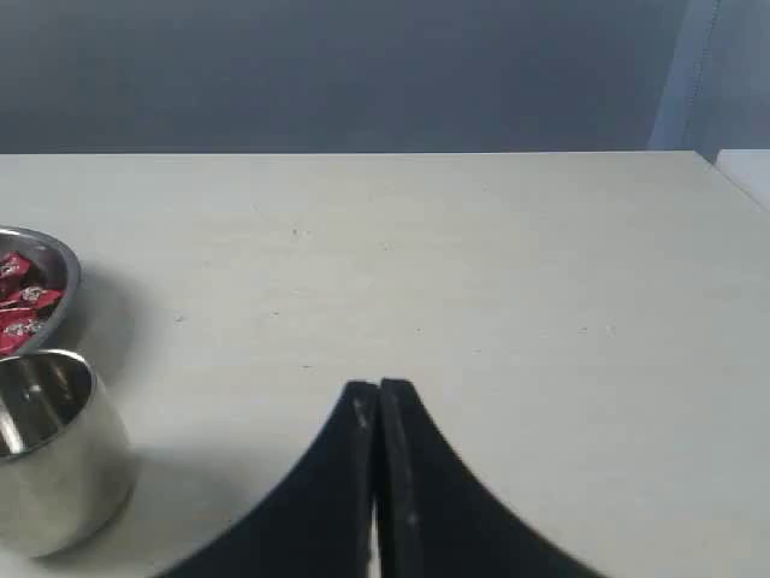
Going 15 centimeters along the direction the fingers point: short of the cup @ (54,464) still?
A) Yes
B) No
B) No
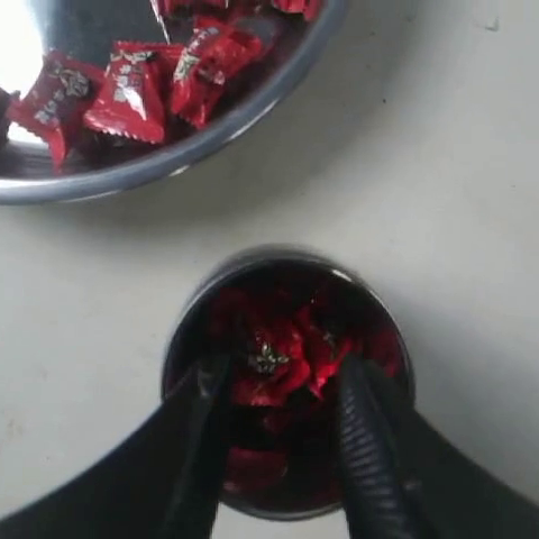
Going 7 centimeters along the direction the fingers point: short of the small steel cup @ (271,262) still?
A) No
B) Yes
A) No
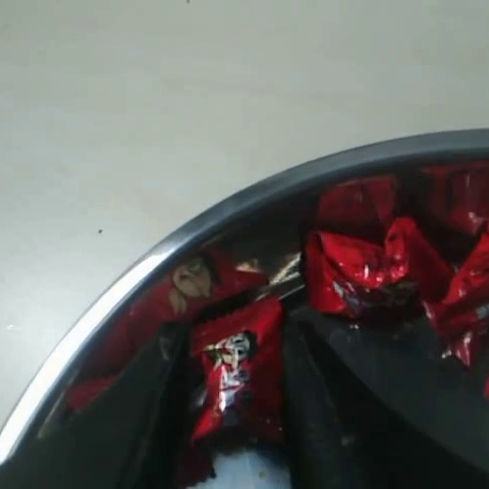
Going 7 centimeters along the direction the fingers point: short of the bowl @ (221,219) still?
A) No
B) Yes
A) No
